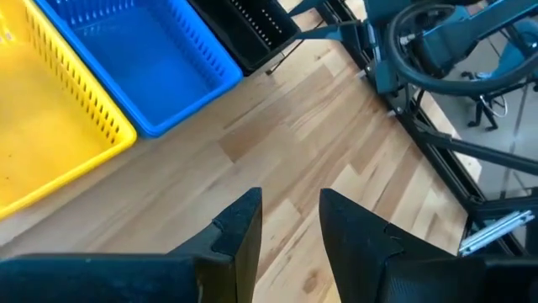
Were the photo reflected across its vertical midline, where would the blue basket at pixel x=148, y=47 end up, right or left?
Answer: right
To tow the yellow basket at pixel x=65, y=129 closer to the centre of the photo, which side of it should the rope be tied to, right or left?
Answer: right
